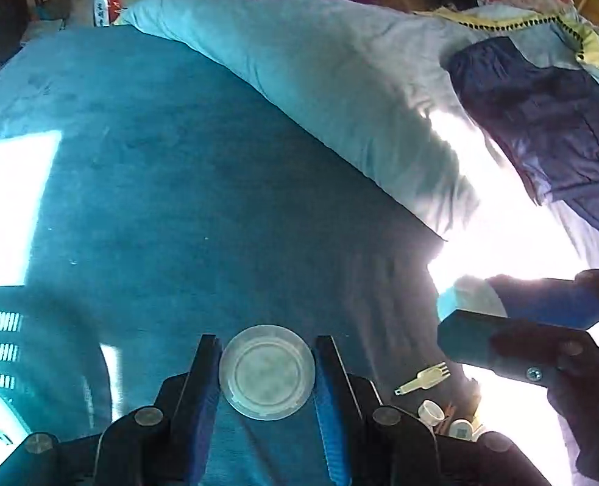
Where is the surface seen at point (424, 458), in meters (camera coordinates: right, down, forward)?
(0.027, 0.045, 0.066)

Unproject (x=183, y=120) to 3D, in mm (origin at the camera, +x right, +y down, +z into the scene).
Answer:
(-192, -209, 585)

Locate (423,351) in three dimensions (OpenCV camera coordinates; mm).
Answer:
(148, 126, 411)

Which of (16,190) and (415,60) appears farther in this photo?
(415,60)

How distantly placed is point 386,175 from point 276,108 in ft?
0.791

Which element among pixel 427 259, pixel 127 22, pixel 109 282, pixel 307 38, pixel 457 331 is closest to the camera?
pixel 457 331

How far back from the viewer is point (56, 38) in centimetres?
75.0

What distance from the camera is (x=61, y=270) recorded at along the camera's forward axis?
1.278ft

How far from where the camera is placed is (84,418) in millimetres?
296

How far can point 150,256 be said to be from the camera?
0.425 meters

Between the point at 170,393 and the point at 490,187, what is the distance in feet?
1.607

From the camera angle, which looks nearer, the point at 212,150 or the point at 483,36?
the point at 212,150

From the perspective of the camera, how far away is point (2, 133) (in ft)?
1.693

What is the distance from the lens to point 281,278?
0.440 metres

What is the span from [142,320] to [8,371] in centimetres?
17.4

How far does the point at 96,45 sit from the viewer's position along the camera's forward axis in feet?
2.402

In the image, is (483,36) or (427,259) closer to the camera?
(427,259)

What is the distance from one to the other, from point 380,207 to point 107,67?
638 millimetres

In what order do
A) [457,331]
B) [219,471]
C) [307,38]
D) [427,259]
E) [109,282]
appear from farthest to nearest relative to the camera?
1. [307,38]
2. [427,259]
3. [109,282]
4. [219,471]
5. [457,331]

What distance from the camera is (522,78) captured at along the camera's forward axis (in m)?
0.603

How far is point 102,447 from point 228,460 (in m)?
0.298

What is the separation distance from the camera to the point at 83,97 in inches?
23.53

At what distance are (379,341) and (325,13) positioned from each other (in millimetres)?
791
